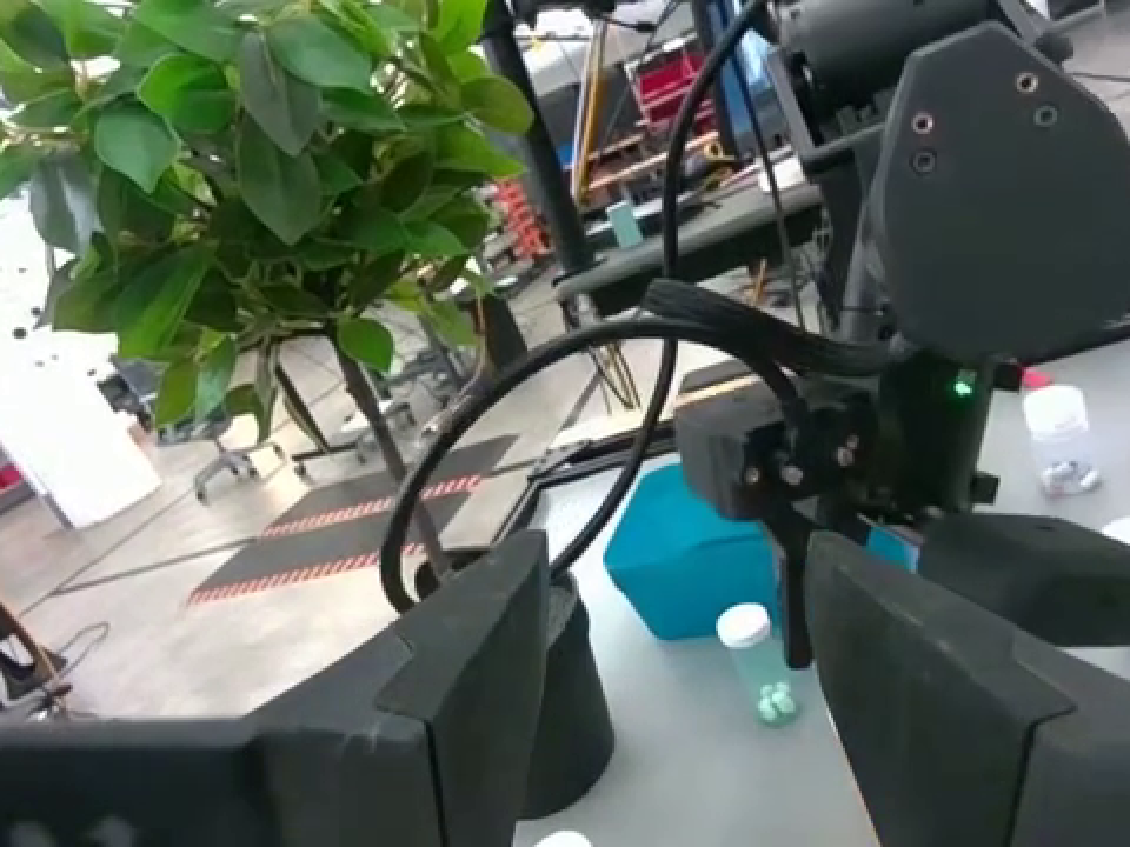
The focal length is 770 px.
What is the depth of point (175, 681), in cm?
282.9
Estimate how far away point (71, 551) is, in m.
4.990
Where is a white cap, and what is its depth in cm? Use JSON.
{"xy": [747, 619], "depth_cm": 38.2}
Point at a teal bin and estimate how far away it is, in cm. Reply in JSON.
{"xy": [688, 561], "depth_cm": 45.6}
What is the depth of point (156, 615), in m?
3.510
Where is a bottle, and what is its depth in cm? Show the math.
Pixel: (1055, 412)
Endpoints: (1049, 385), (1072, 491)
Apparent size = √((1072 − 1049)² + (491 − 385)²) = 108 px
True size ≈ 6.8 cm
Distance from the camera = focal length × true size / apparent size = 770 × 6.8 / 108 = 48.5 cm
